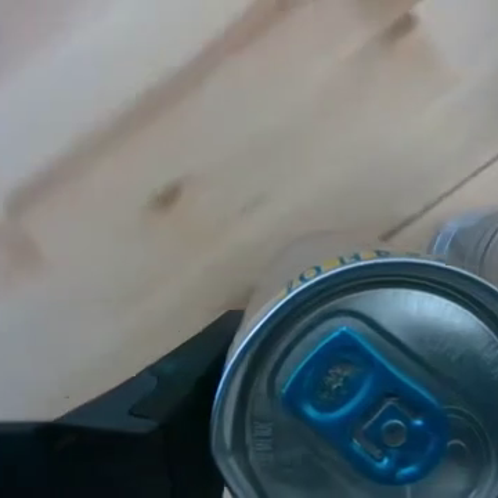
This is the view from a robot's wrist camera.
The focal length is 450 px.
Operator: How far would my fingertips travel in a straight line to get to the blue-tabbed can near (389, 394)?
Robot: That's about 4.6 centimeters.
